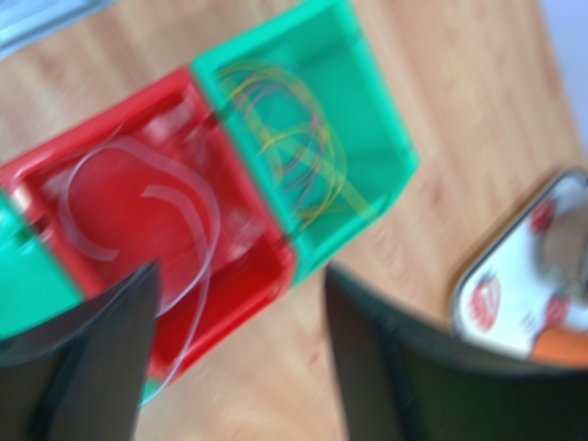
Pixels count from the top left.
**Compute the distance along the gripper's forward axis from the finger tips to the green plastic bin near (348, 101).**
Around 19.1 cm

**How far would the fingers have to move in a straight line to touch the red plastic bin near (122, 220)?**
Around 17.3 cm

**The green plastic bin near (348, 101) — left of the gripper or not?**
No

